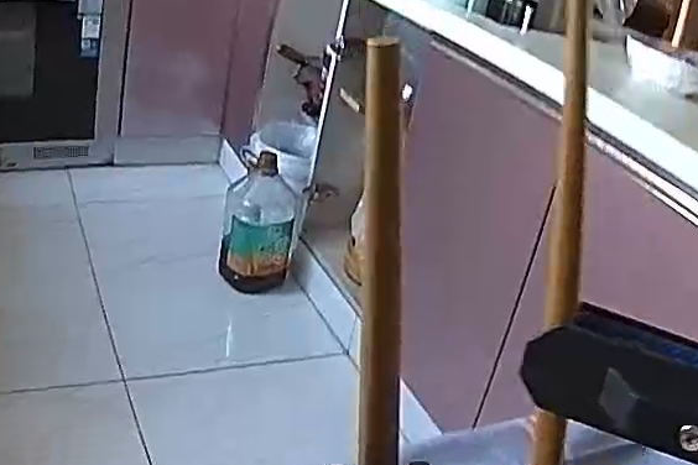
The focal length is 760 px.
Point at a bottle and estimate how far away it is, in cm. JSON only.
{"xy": [258, 223], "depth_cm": 179.0}
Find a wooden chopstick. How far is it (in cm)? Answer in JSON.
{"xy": [567, 272], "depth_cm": 17.2}
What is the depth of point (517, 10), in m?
1.314
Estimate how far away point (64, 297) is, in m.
1.698
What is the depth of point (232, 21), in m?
2.197
